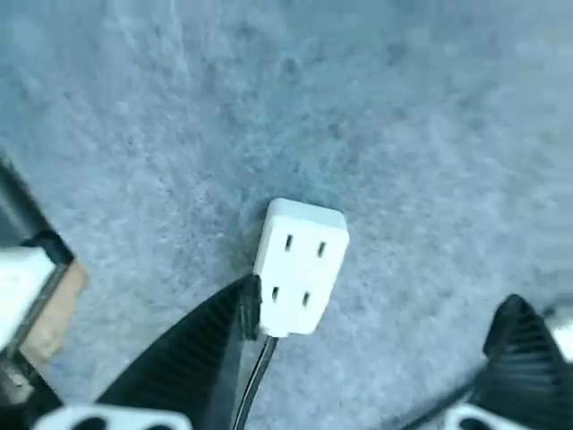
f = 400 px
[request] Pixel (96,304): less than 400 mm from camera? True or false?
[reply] True
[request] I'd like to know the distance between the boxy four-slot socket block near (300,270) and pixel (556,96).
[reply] Roughly 108 mm
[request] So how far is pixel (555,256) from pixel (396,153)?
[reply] Roughly 81 mm
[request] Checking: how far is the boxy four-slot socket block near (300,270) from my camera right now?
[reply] Roughly 146 mm
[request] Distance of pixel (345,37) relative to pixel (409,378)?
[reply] Roughly 149 mm
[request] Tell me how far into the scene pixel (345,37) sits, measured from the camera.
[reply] Roughly 133 mm
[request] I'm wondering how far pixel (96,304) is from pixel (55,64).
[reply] Roughly 95 mm
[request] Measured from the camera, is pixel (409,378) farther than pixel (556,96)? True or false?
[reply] True
